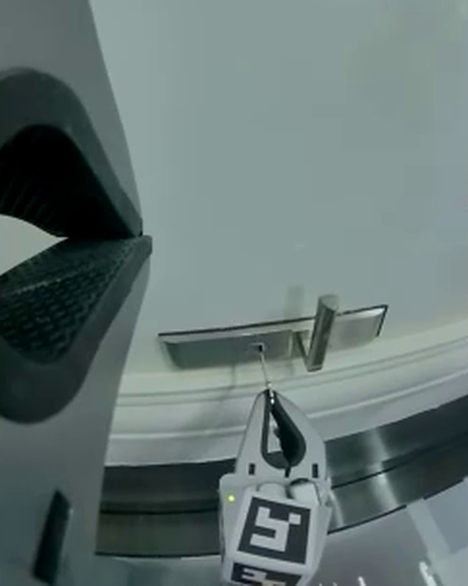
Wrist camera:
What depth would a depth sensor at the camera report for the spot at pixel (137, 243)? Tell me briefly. 104 mm from the camera.
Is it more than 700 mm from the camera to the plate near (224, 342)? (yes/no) No.
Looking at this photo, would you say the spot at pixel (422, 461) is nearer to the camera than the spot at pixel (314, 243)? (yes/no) No.
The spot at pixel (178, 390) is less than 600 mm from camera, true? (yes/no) Yes.
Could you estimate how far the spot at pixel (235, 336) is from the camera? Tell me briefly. 411 mm, roughly.
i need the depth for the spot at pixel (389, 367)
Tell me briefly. It's roughly 463 mm from the lens.
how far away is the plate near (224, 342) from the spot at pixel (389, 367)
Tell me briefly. Close to 292 mm.
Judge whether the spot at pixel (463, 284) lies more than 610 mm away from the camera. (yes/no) No.
